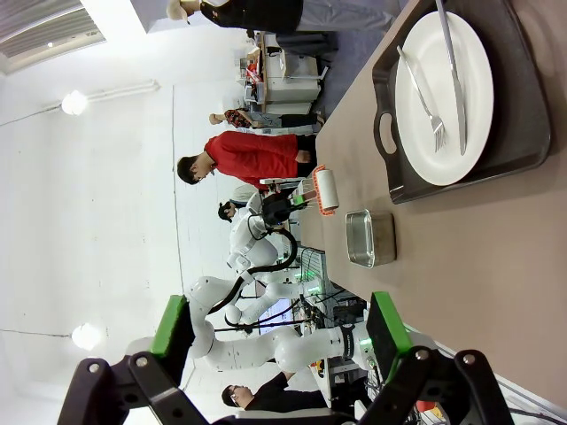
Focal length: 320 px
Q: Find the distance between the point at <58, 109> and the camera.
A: That's 4.74 m.
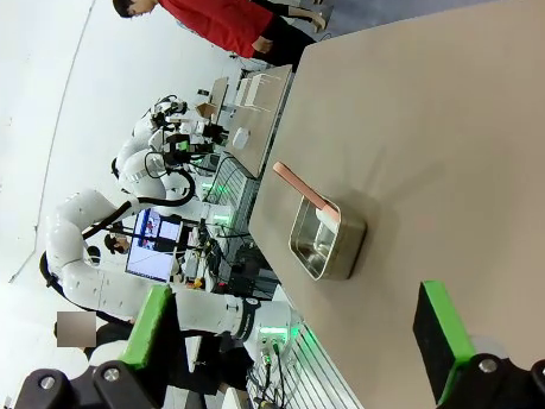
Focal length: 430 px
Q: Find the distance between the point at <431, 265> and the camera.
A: That's 0.52 m.
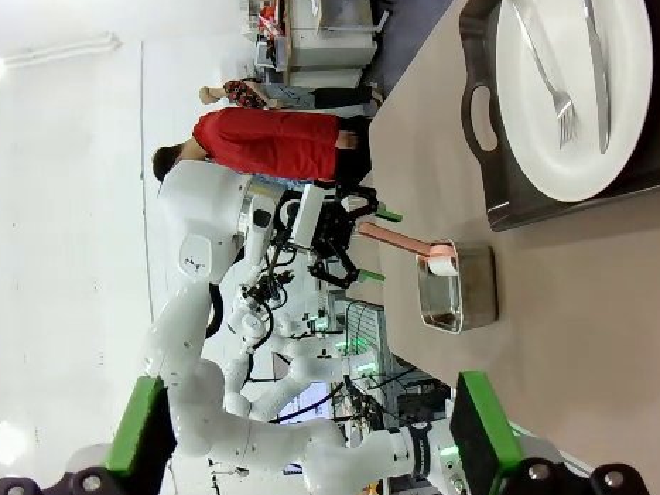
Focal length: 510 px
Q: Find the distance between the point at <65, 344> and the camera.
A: That's 4.71 m.
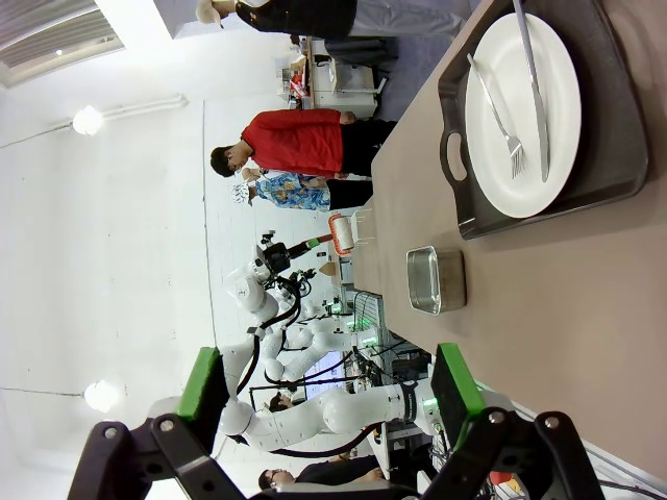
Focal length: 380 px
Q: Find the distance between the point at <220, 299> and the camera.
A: That's 5.06 m.
